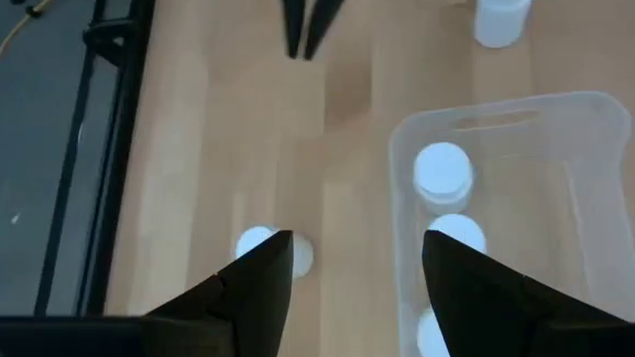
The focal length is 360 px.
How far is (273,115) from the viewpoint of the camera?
35.9 cm

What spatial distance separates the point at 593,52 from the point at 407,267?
0.735 feet

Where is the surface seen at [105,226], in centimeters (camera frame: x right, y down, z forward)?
(-23.0, 5.2, 38.8)

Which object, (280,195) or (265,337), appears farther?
(280,195)

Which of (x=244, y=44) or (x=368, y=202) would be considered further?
(x=244, y=44)

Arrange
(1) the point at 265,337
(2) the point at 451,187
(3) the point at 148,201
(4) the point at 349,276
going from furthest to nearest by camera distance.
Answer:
(3) the point at 148,201
(4) the point at 349,276
(2) the point at 451,187
(1) the point at 265,337

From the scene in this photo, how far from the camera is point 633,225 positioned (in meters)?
0.237

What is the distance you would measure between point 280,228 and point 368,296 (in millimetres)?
99

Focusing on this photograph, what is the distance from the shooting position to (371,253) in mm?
296

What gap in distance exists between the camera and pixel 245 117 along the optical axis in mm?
370

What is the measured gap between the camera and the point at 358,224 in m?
0.305

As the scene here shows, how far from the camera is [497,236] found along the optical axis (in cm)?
26.5

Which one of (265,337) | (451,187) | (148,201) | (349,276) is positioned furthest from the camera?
(148,201)

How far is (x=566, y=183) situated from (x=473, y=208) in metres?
0.069

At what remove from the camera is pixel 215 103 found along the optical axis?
389 millimetres

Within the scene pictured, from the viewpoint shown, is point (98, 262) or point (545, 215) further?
point (98, 262)

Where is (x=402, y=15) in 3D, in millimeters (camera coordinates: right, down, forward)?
(81, -156, 342)

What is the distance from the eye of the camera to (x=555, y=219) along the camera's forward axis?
0.840 feet

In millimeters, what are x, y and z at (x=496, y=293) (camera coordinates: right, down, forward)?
(34, 22, 65)

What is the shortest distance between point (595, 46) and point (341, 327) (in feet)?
0.990

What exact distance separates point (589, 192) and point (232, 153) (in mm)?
309

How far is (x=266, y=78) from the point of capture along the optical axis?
1.223 ft

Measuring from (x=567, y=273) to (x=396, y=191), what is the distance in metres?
0.137
